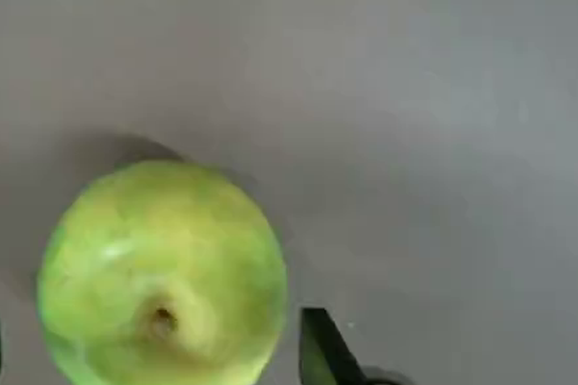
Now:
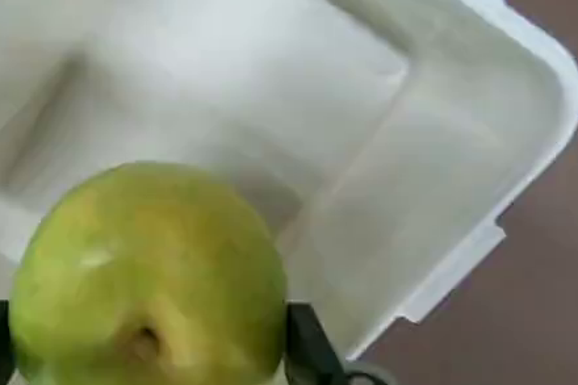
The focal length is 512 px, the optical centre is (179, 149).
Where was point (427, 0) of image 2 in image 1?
out of view
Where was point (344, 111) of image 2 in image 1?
out of view
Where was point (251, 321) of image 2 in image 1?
moved
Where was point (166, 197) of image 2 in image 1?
moved
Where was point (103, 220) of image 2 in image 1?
moved
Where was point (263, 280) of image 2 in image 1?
moved
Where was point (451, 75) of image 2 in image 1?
out of view
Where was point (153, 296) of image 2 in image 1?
moved
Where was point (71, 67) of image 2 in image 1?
out of view
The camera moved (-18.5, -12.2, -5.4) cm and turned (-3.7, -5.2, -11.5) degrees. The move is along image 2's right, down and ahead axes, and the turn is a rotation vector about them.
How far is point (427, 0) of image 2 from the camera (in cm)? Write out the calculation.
Same point in image 1: out of view, so can't triangulate
Estimated depth: about 13.8 cm
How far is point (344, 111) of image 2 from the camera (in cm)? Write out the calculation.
Same point in image 1: out of view, so can't triangulate
Estimated depth: about 22.6 cm
